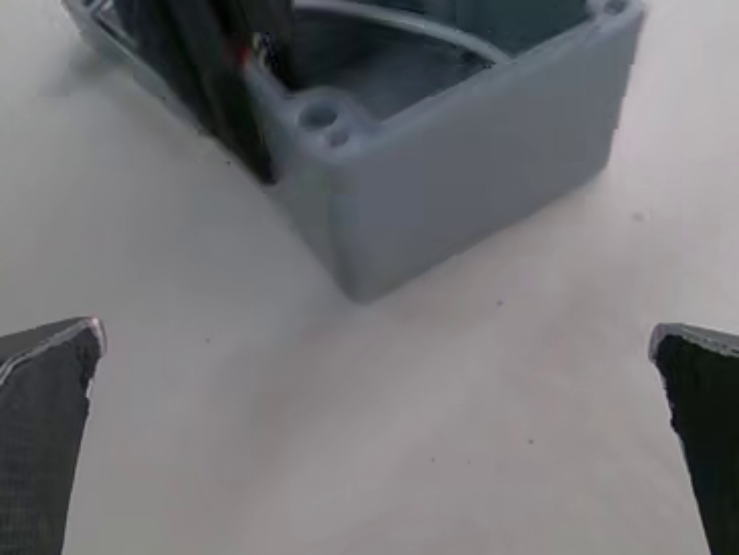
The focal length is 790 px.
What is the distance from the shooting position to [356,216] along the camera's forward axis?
16.1 cm

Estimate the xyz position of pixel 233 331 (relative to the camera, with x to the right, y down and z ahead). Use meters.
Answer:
(-0.033, 0.013, 0.186)

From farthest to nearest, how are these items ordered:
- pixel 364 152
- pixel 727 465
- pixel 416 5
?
pixel 416 5, pixel 364 152, pixel 727 465

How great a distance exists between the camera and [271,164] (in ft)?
0.581

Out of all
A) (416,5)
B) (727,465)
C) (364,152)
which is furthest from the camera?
(416,5)

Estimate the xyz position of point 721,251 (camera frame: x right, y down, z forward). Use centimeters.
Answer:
(7.7, -0.5, 18.0)

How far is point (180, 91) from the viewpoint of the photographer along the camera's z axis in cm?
16.9

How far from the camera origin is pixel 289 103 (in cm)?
15.7

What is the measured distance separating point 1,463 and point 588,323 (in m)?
0.133

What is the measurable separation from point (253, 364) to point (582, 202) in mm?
86

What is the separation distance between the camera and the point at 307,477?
0.163 m

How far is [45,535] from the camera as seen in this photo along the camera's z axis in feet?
0.258

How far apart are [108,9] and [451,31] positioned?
0.104 metres

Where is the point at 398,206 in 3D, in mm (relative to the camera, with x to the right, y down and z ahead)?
(6, -14, 165)

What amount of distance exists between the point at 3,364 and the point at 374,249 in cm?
10.3

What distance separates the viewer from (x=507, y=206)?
0.185 m

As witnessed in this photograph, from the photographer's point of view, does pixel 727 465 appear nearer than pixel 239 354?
Yes

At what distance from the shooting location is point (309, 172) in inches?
6.24

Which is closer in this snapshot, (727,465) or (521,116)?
(727,465)

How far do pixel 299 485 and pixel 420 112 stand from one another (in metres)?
0.079

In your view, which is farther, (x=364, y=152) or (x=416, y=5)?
(x=416, y=5)

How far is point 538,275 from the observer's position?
18.3 centimetres

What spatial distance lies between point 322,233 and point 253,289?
0.093ft
